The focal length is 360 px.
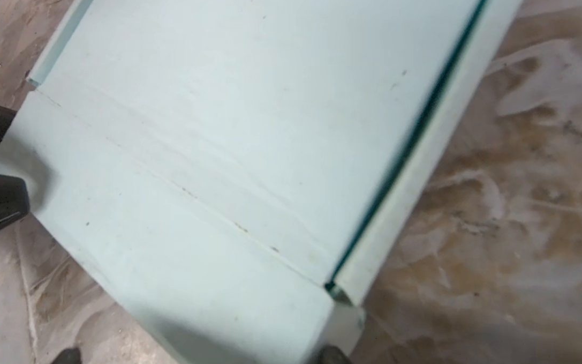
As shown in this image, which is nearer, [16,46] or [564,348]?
[564,348]

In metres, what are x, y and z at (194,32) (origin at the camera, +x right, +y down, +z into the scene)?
(-0.035, -0.051, 0.126)

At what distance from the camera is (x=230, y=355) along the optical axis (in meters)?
0.10

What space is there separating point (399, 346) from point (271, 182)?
6.5 cm

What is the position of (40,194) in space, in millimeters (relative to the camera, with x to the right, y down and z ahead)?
(-98, 5, 124)

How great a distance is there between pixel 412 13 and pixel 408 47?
10mm

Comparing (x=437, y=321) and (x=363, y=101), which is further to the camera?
(x=437, y=321)

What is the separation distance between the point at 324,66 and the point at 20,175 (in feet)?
0.41

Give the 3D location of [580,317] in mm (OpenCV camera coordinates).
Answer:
(75, 34, 124)

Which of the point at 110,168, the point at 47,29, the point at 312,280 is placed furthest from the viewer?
the point at 47,29

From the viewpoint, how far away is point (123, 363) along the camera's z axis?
0.14 m

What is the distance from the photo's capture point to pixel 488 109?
142mm

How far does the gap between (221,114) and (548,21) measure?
4.53 inches

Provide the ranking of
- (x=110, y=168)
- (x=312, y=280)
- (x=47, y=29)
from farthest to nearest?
(x=47, y=29)
(x=110, y=168)
(x=312, y=280)

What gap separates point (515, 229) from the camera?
5.17 inches

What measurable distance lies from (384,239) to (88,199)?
0.10 metres

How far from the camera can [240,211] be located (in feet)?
0.35

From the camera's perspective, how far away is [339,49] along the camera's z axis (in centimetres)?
11.2

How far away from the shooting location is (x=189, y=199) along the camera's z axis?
0.11 m

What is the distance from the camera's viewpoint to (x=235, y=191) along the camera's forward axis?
10.8 cm

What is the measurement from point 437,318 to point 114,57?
142mm

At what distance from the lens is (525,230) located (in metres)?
0.13

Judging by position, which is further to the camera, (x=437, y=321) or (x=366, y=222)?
(x=437, y=321)
